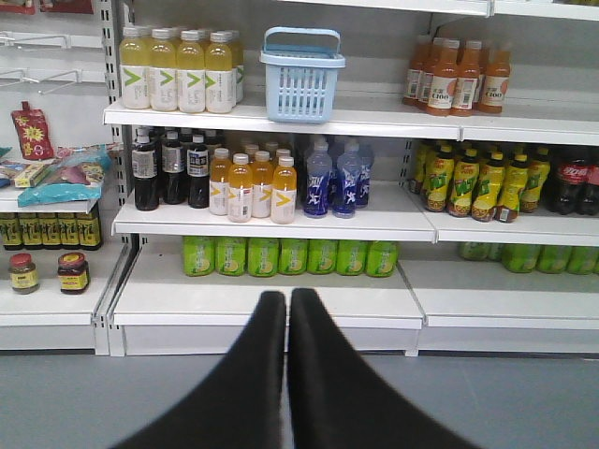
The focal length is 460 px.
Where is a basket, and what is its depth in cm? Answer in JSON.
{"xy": [301, 73], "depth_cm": 105.8}
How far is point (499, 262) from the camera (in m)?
1.666
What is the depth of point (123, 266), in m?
1.492
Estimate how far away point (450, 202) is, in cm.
140.2
